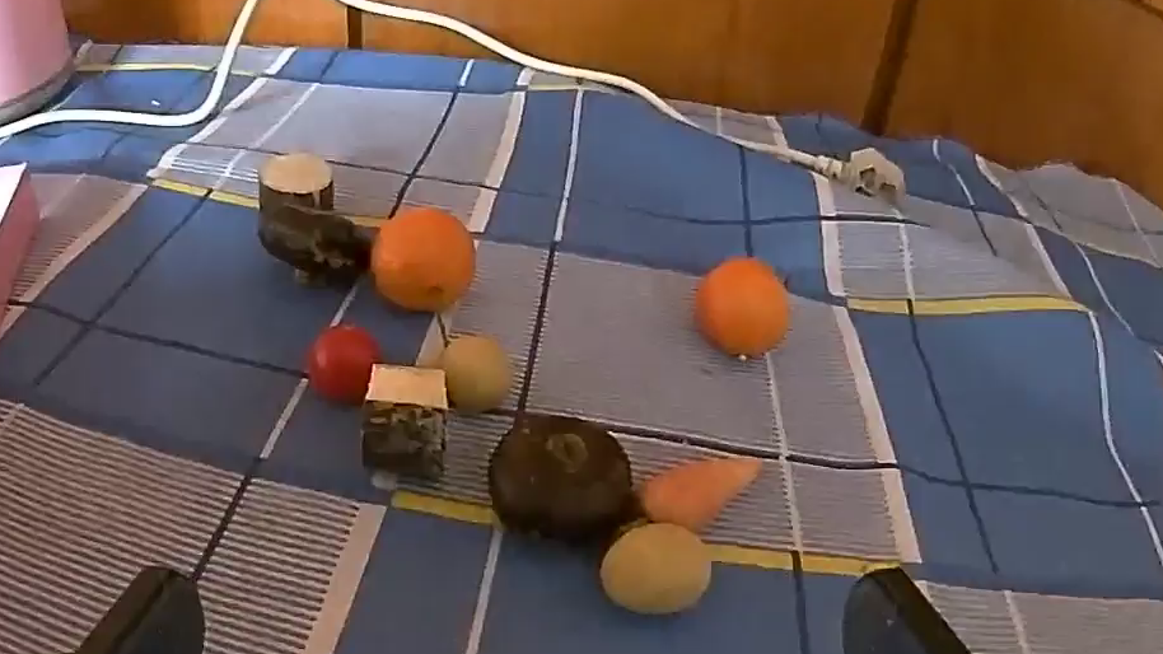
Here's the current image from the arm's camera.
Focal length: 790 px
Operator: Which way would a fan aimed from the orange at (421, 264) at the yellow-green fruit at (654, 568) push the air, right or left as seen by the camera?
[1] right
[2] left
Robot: [1]
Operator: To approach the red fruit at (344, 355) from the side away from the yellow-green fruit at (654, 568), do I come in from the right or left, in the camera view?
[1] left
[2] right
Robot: [1]
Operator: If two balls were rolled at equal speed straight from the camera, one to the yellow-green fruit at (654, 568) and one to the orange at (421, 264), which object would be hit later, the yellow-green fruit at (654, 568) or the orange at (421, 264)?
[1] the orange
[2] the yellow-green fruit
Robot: [1]
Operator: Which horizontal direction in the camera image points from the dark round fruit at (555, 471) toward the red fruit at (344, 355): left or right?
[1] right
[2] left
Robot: [2]
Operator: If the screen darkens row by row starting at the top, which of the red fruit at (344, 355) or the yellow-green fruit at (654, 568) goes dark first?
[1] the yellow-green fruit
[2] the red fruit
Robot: [2]
